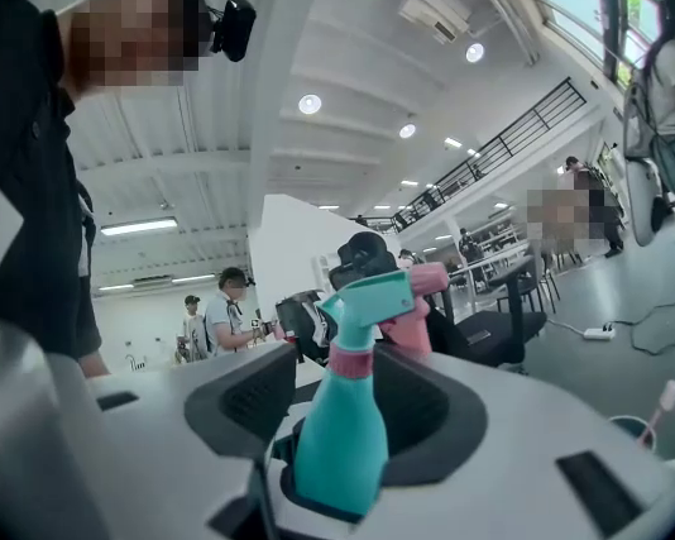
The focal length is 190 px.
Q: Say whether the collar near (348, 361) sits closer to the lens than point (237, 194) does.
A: yes
